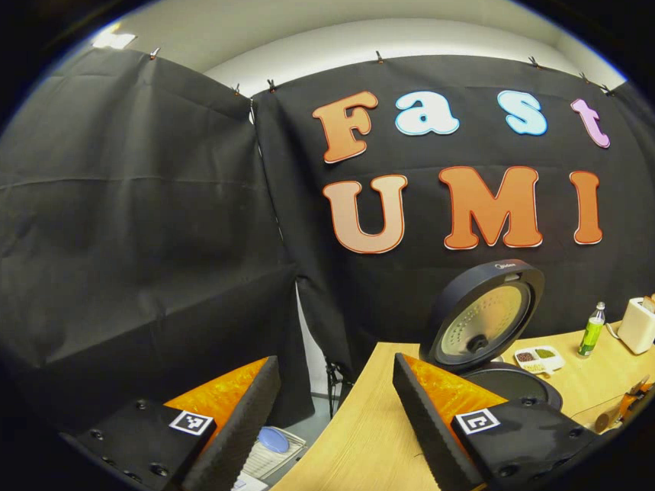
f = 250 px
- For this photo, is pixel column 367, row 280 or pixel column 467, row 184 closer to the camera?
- Pixel column 467, row 184
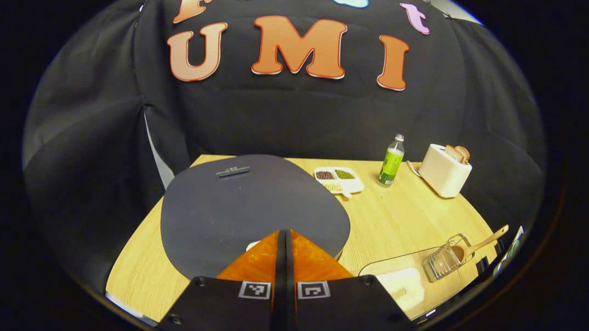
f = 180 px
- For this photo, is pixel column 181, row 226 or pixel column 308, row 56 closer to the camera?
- Pixel column 181, row 226
